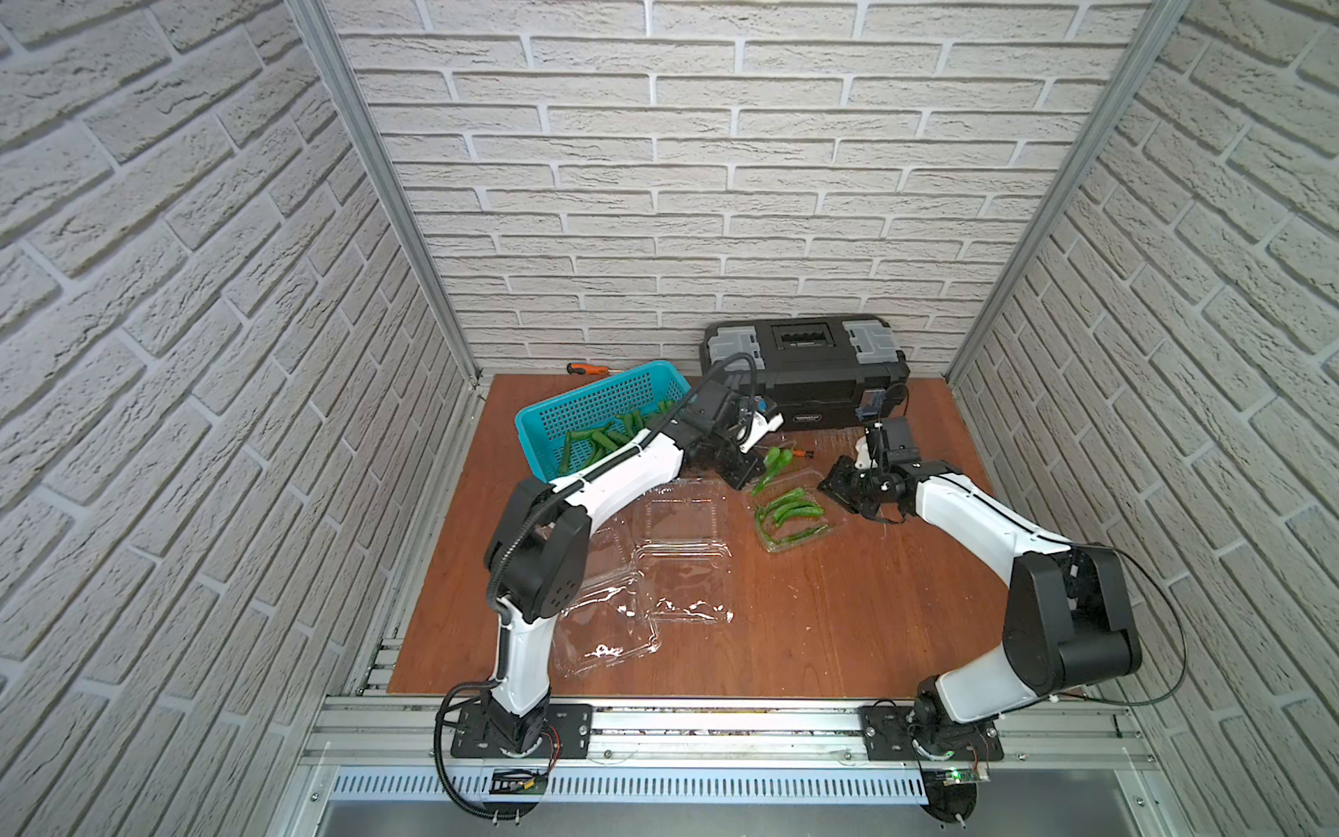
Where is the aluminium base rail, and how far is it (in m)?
(637, 753), 0.743 m
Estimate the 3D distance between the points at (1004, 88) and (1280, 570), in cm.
75.1
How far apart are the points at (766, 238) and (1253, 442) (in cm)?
76.3
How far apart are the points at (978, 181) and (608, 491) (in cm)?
87.4
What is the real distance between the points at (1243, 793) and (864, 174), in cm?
101.0
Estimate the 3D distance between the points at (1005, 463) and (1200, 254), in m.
0.51
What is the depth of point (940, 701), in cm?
65.7
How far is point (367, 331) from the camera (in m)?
0.87
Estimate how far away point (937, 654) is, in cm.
83.6
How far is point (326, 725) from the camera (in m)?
0.78
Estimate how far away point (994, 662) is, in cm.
55.0
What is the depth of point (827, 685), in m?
0.81
